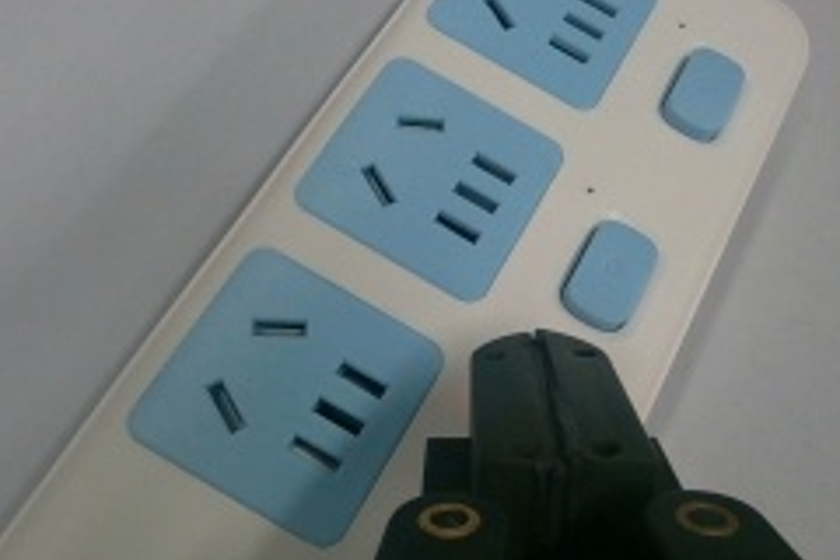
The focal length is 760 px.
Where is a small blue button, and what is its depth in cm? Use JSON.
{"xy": [614, 264], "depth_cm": 12.6}
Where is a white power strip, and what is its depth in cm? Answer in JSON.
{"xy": [505, 190], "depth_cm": 12.8}
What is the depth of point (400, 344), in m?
0.118
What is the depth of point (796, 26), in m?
0.149
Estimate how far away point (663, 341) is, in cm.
12.5
